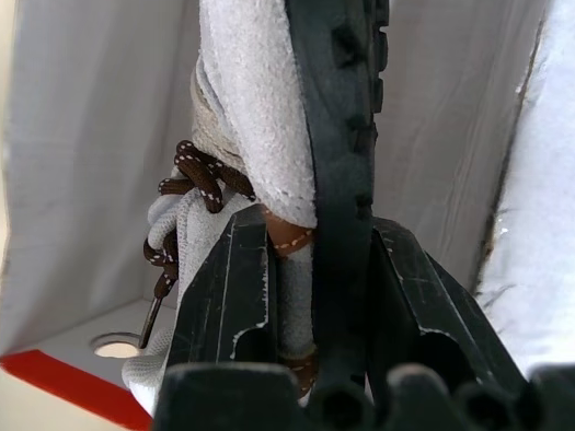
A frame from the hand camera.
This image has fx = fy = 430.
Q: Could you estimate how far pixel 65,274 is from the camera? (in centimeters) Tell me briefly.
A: Measured from the camera, pixel 65,274 is 17.1 centimeters away.
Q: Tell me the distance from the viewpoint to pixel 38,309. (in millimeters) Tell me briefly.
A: In this image, the depth of pixel 38,309 is roughly 165 millimeters.
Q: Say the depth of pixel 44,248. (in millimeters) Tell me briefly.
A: The camera sees pixel 44,248 at a depth of 162 millimeters.
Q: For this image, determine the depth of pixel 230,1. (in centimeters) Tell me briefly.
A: The depth of pixel 230,1 is 6.3 centimeters.
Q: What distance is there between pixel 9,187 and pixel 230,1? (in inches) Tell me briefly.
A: Measured point to point, pixel 9,187 and pixel 230,1 are 4.9 inches apart.
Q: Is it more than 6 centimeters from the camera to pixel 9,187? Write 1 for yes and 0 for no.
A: 1
